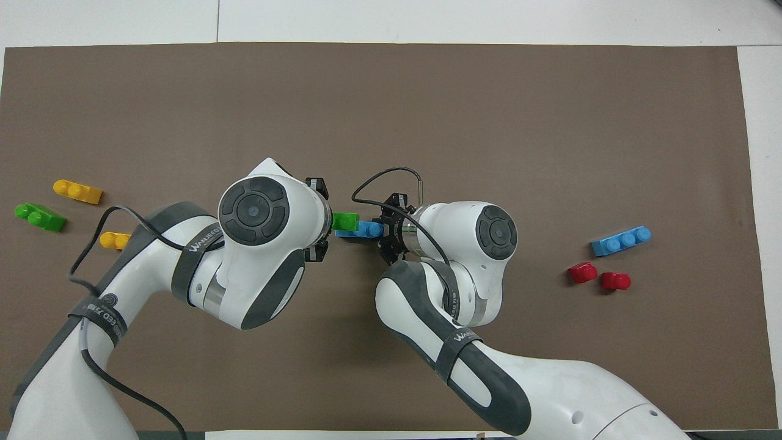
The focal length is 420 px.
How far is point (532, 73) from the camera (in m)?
0.894
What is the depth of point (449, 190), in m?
0.868
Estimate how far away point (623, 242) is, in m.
0.802
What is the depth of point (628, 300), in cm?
84.1
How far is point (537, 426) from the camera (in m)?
0.395
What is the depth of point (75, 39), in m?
0.918
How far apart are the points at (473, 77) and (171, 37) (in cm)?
65.9
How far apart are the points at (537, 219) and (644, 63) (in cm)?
41.2
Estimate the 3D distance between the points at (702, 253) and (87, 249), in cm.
124.9
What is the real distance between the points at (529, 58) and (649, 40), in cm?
26.4
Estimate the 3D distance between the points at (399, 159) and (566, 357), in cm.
51.9
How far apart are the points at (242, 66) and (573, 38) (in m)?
0.716
